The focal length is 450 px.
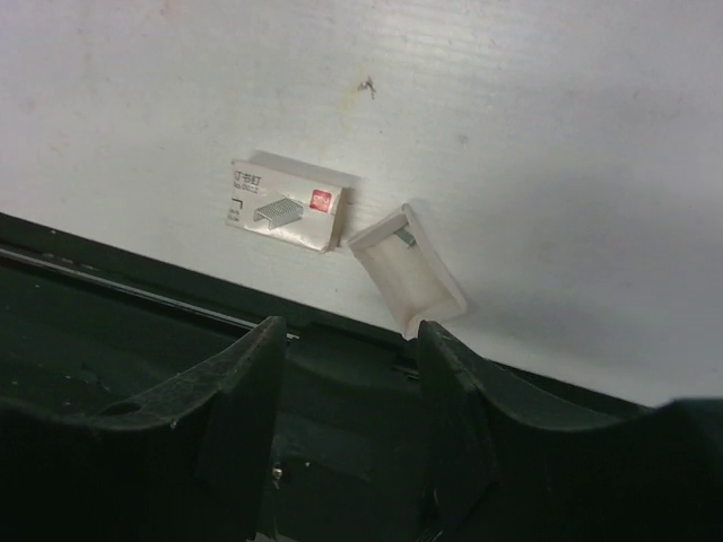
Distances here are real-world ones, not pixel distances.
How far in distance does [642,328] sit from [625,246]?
0.037m

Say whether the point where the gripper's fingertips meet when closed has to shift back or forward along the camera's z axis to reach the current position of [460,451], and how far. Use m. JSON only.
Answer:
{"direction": "back", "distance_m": 0.062}

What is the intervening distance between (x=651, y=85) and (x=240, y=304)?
8.12 inches

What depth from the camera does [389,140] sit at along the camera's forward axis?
190 mm

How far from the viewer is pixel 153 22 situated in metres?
0.202

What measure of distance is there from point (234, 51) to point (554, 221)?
15.7 cm

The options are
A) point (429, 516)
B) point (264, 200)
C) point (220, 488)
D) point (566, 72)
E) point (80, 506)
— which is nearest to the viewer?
point (80, 506)

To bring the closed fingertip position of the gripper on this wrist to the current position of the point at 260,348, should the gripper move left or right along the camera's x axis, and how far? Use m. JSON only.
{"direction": "left", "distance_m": 0.022}

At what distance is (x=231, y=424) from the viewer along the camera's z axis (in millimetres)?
84

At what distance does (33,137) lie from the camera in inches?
9.47

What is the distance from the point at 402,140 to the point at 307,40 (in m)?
0.058

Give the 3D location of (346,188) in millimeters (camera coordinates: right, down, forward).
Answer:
(-6, -35, 193)

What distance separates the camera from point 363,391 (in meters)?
0.233

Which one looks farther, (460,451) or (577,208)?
(577,208)

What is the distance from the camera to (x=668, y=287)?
0.583 ft

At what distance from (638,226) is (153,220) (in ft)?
0.750

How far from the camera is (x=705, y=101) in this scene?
0.513 feet

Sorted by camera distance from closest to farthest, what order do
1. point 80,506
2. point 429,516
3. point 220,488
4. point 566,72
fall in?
point 80,506, point 220,488, point 566,72, point 429,516

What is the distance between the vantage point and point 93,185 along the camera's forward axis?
23.9 cm

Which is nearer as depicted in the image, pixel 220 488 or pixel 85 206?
pixel 220 488

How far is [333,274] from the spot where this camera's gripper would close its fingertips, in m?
0.070

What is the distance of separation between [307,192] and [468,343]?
0.332 ft

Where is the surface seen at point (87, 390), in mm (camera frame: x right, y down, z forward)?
(-177, 78, 286)

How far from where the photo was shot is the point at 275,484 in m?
0.266

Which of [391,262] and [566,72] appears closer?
[566,72]

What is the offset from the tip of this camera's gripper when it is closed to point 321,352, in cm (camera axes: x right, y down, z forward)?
(-1.7, 2.5, 8.5)

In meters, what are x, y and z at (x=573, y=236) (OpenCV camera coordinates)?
(0.088, -0.014, 0.182)
